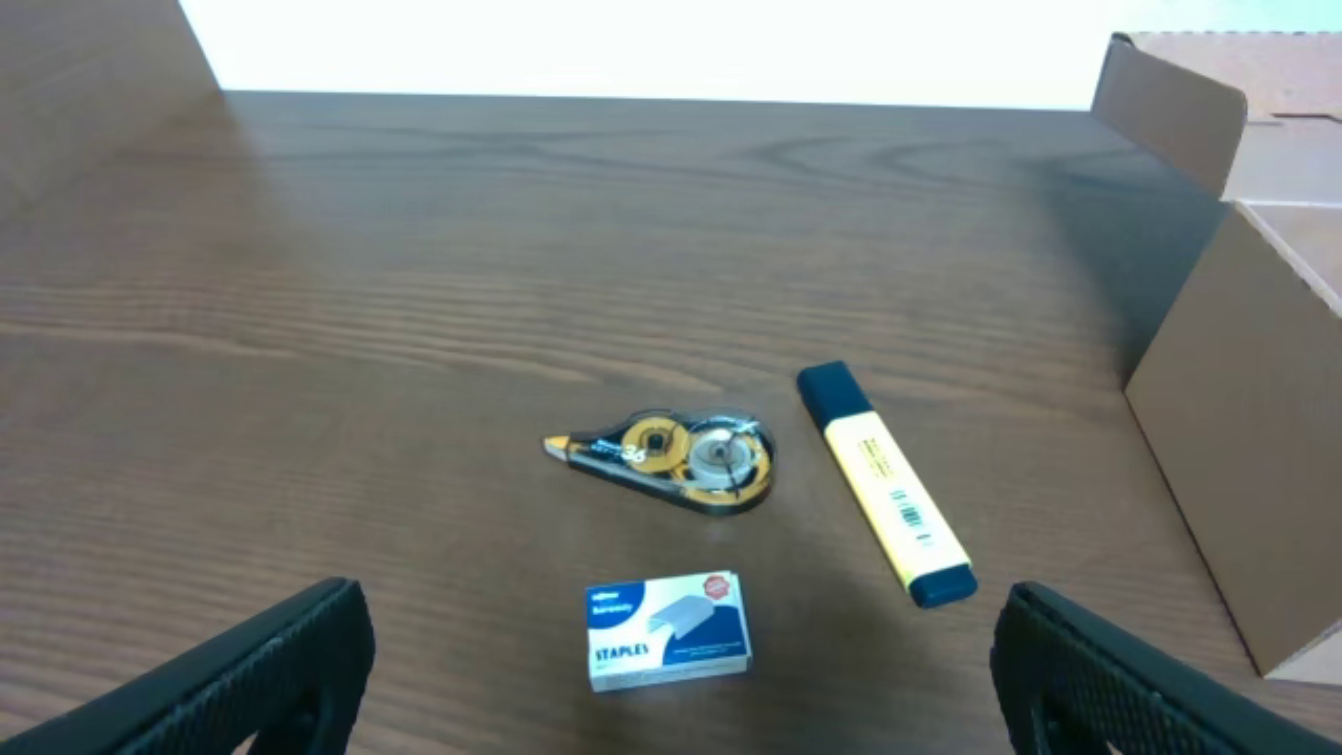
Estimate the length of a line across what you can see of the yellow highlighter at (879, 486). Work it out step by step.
True span ≈ 2.4 cm
Edge pixels: (858, 499), (911, 468)
Span in the image = sqrt((911 - 858)^2 + (499 - 468)^2) = 61 px
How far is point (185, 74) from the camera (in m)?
0.59
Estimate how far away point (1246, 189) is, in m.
0.24
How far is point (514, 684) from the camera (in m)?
0.23
